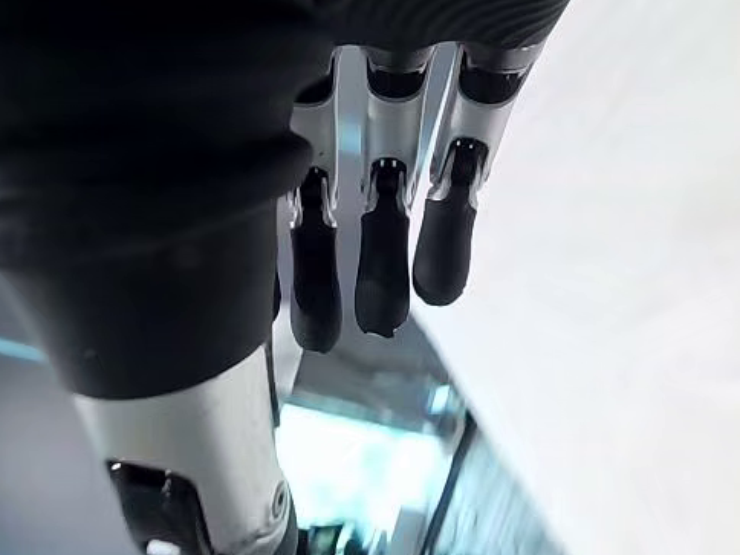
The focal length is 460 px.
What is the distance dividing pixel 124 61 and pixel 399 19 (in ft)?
0.18

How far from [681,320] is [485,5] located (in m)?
0.24

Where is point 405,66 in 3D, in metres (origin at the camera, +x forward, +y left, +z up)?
(0.118, -0.009, 0.054)

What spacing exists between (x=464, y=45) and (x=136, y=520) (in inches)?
4.19

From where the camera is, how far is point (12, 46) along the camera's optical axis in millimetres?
36

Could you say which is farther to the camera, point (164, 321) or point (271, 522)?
point (271, 522)

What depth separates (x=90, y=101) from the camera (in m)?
0.04

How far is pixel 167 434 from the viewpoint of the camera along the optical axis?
6.0 cm

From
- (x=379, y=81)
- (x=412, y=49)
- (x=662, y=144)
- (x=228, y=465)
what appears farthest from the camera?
(x=662, y=144)

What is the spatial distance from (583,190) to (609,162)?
3.6 centimetres

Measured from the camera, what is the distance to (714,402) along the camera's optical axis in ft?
0.76

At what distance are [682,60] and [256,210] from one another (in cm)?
35.0

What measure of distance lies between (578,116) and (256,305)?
442mm

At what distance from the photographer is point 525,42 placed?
9.5cm

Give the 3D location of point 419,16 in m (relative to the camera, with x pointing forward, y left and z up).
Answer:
(0.080, -0.009, 0.046)

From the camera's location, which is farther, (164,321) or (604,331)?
(604,331)

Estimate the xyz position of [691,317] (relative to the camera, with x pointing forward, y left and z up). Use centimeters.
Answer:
(25.7, -16.7, -2.0)

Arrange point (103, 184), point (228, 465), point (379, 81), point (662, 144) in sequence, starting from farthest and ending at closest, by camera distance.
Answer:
point (662, 144), point (379, 81), point (228, 465), point (103, 184)

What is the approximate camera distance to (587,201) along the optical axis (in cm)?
38.5

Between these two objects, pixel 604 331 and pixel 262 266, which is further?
pixel 604 331

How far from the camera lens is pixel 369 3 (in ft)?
0.25

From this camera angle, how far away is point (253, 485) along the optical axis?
0.223 feet

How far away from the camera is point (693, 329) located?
0.26 m
